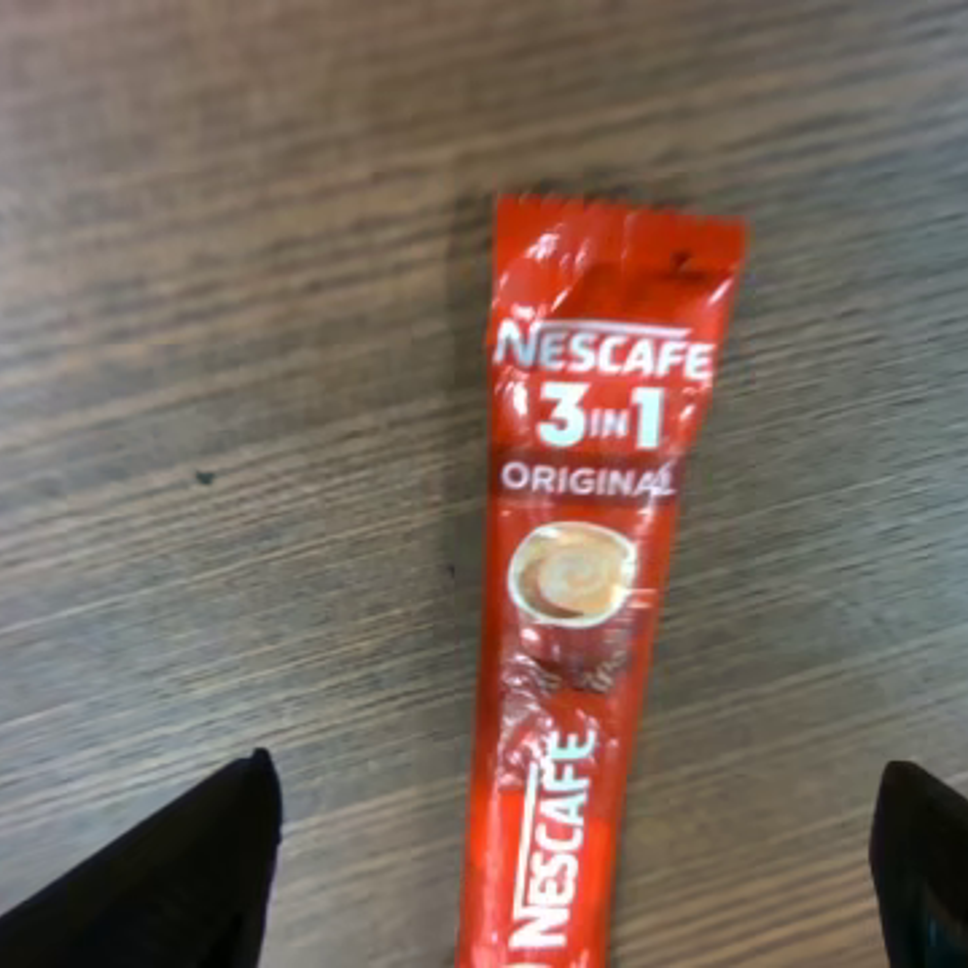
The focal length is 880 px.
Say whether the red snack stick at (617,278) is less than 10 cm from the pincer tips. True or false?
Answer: True.
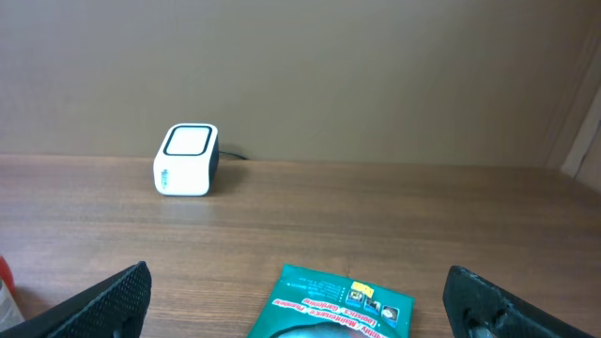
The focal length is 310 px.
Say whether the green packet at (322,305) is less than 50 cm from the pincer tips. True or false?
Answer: True.
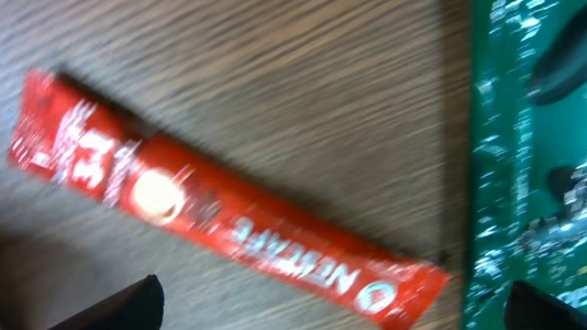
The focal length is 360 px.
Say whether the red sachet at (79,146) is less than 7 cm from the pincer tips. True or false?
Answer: False.
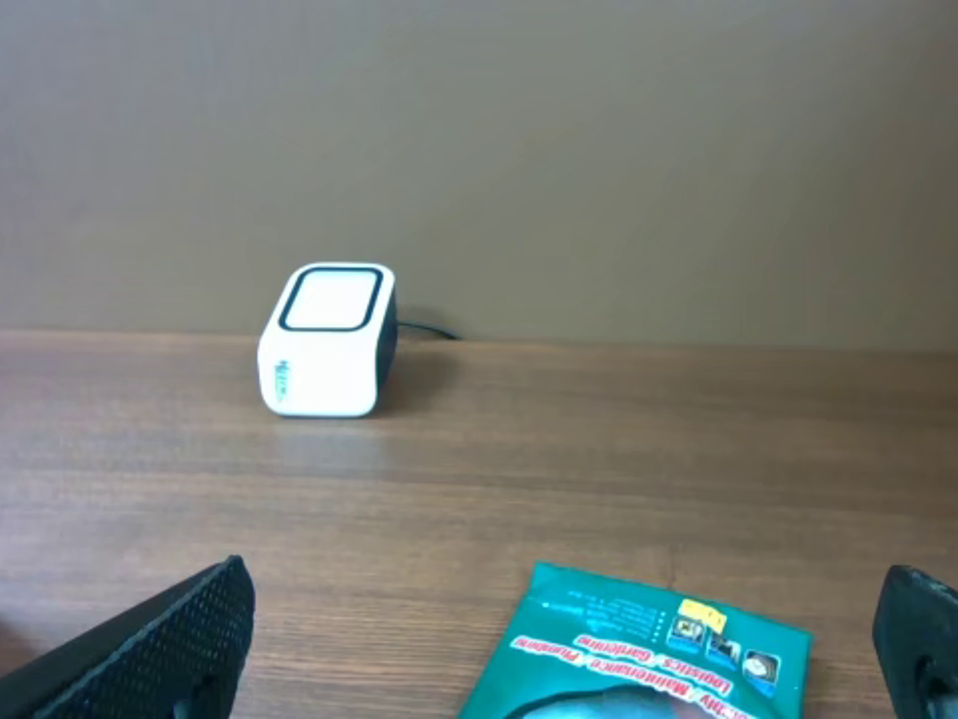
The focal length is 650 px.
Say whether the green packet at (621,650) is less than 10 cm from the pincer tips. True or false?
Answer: False.
